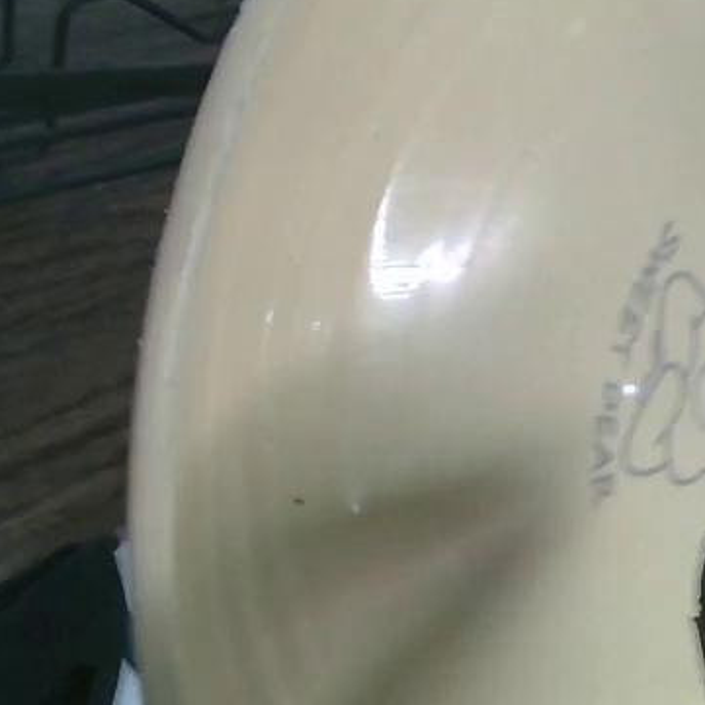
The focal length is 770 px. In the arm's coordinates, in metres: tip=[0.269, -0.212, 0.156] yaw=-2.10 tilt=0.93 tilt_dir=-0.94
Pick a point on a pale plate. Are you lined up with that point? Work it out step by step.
Pale plate: pixel (596, 235)
Where the gripper would land, going straight down: (394, 585)
Gap right in the image ≈ 0.025 m
Gap up in the image ≈ 0.049 m
Image right, in the arm's axes = (cos(yaw), sin(yaw)) = (cos(-2.10), sin(-2.10)) = (-0.505, -0.863)
Image up, in the arm's axes = (-sin(yaw), cos(yaw)) = (0.863, -0.505)
Move = gap right × image right + gap up × image up = 0.025 × (-0.505, -0.863) + 0.049 × (0.863, -0.505) = (0.030, -0.046) m
New position = tip + move = (0.269, -0.212) + (0.030, -0.046) = (0.299, -0.258) m
Length of the move = √(0.030² + (-0.046)²) = 0.055 m
Lined up (within 0.02 m)? 0.055 ≥ 0.02, so no
